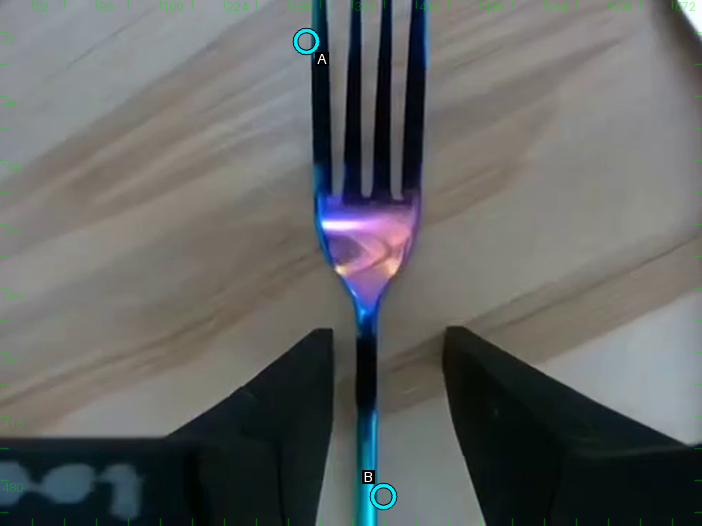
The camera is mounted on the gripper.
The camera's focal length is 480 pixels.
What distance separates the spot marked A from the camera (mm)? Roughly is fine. 102
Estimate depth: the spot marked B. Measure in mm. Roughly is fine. 107
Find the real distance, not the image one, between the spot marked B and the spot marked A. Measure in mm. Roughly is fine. 103
